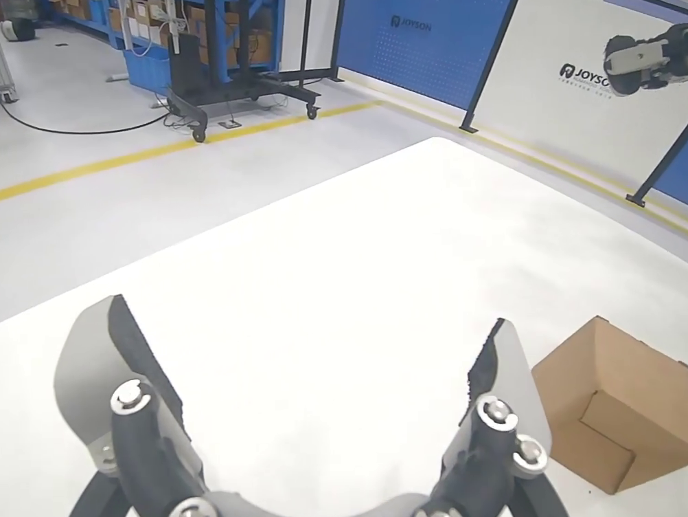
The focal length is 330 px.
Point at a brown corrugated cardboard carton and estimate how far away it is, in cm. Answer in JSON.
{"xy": [623, 412], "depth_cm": 19.7}
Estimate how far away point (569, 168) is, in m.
2.484
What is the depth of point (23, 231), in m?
1.191
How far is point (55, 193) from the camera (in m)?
1.385
